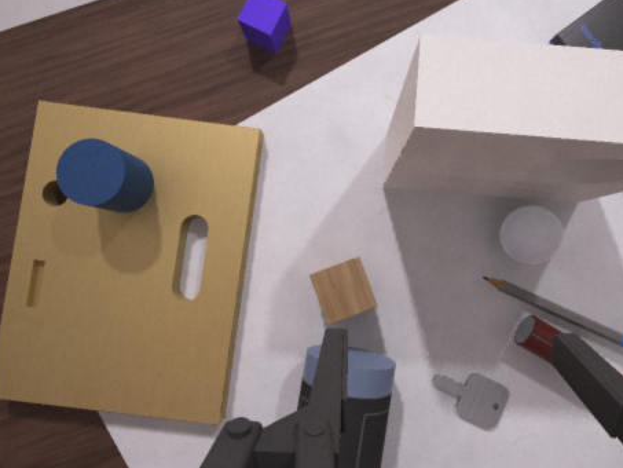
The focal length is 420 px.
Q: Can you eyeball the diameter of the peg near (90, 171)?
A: 0.037 meters
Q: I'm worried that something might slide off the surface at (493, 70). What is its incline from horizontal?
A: 0 deg
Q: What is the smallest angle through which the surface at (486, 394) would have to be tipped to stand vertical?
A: 90 deg
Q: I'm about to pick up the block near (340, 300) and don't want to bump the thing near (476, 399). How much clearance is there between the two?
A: 0.061 meters
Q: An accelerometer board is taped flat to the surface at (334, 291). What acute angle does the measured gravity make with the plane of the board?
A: 90 deg
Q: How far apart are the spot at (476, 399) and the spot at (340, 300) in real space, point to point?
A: 0.112 meters
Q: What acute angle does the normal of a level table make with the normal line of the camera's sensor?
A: 6 deg
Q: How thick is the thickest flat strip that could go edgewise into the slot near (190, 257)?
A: 0.017 meters
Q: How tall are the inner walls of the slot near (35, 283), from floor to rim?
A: 0.004 meters
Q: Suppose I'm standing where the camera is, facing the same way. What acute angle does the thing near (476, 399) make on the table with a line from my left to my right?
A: 26 deg
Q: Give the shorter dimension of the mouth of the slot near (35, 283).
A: 0.007 meters
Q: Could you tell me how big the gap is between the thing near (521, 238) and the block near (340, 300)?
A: 0.086 meters
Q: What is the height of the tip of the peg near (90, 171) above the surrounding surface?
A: 0.035 meters
